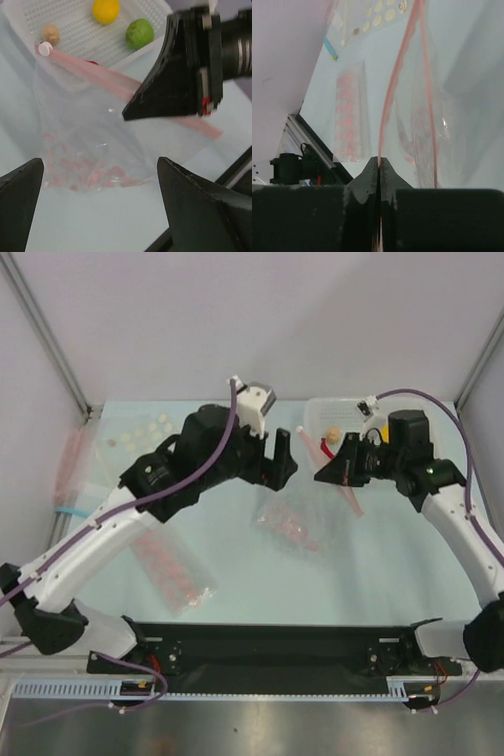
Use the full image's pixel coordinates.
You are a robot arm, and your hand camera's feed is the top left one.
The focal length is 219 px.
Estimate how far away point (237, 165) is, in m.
0.559
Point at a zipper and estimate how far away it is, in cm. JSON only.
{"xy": [106, 78], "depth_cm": 25.9}
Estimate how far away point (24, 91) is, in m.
0.510
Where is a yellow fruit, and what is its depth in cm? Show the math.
Location: (106, 10)
Edges: (92, 12), (119, 12)
Span in the image = 119 − 92 = 27 px
Real span ≈ 7.3 cm
Depth = focal length × real span ÷ span in the image = 219 × 7.3 ÷ 27 = 59.2 cm
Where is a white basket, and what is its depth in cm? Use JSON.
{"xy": [78, 28], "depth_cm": 58.2}
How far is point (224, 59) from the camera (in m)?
0.200
